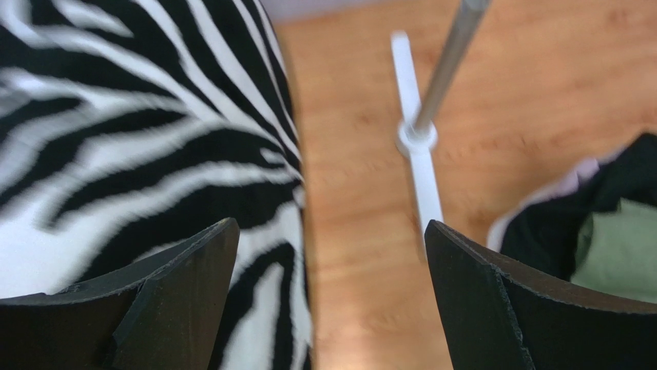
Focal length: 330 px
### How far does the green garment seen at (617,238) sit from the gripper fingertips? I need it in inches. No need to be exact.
11 in.

